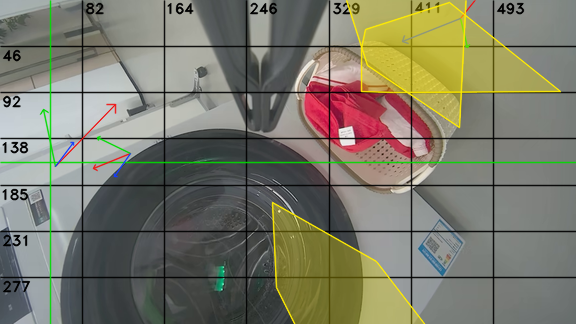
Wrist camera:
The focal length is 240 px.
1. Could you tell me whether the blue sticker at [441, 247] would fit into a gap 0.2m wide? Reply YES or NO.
YES
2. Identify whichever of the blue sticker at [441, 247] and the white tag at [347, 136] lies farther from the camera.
The blue sticker
